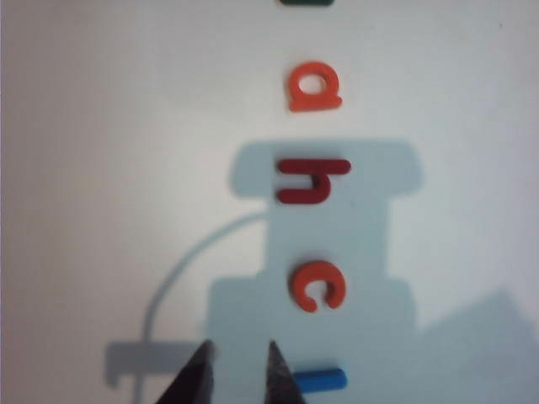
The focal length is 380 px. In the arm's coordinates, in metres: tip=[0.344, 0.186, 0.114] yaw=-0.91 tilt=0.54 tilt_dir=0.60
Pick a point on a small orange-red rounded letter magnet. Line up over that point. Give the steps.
Small orange-red rounded letter magnet: at (326, 100)
Spot straight below the gripper: (250, 277)
Error right in the picture ≈ 0.033 m
Error up in the picture ≈ 0.081 m
Picture right, in the arm's axes = (cos(yaw), sin(yaw)) = (cos(-0.91), sin(-0.91)) = (0.614, -0.790)
Picture up, in the arm's axes = (-sin(yaw), cos(yaw)) = (0.790, 0.614)
Move = error right · picture right + error up · picture up = 0.033 · (0.614, -0.790) + 0.081 · (0.790, 0.614) = (0.084, 0.024) m
Target = tip + move = (0.344, 0.186) + (0.084, 0.024) = (0.428, 0.210) m
Distance to move = √(0.084² + 0.024²) = 0.087 m
Lined up already (within 0.02 m)? 0.087 ≥ 0.02, so no
